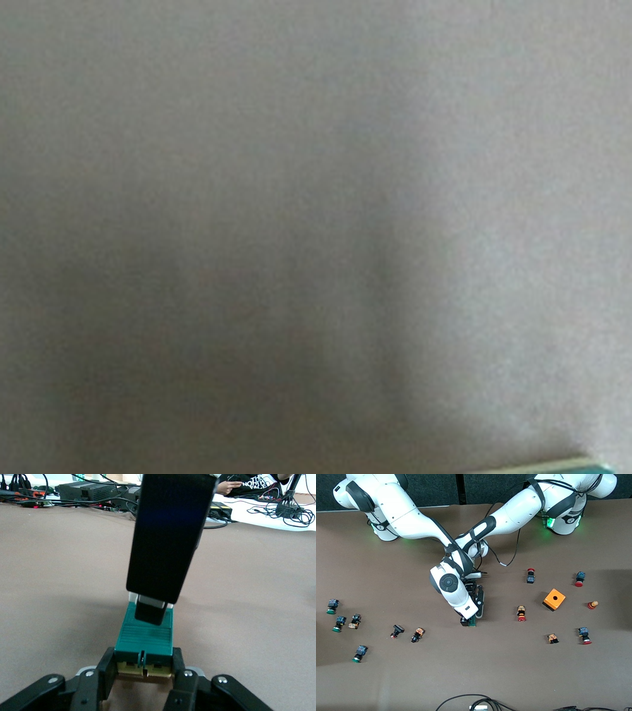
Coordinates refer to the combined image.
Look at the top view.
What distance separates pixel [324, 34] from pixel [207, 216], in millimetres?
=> 45
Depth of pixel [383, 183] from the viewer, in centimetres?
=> 19.3
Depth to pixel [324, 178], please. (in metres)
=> 0.194
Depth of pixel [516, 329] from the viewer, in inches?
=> 7.4
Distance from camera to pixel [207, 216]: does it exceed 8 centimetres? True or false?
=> True
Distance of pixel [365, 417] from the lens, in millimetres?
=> 187
